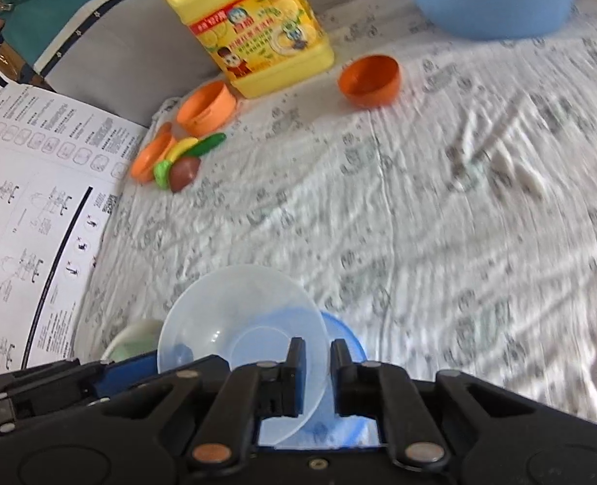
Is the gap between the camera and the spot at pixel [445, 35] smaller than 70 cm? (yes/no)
yes
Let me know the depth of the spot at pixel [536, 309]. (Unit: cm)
Around 19.0 cm.
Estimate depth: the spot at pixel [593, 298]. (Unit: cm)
Close to 17.0 cm.
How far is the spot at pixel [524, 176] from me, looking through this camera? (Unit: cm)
23.7 cm, roughly.
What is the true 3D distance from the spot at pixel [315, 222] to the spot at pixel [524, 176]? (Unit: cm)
approx 18.3 cm
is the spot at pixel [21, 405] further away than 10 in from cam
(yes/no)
no
